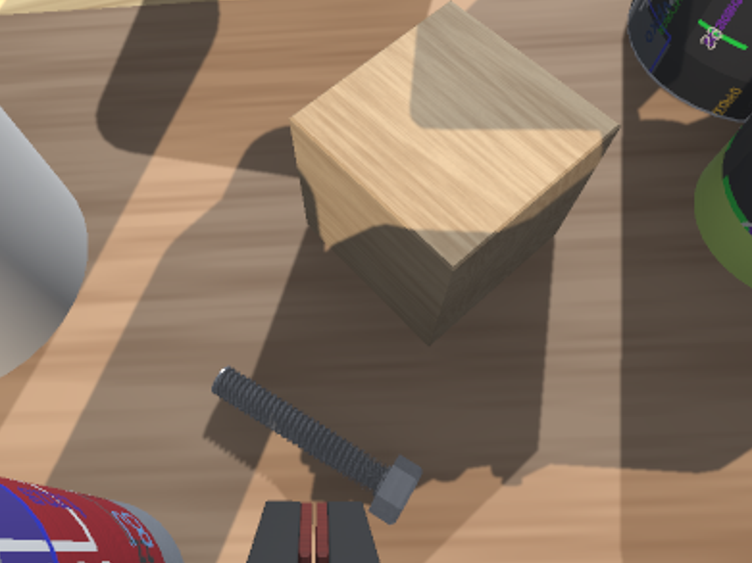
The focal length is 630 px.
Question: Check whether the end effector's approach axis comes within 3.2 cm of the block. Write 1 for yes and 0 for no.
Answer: 0

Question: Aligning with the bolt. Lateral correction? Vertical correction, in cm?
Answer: right by 0.2 cm, up by 1.1 cm

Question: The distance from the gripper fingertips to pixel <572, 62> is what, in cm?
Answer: approx. 15.9 cm

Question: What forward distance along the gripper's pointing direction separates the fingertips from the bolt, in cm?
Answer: approx. 2.4 cm

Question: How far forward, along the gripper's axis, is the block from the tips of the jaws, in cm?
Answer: approx. 1.1 cm

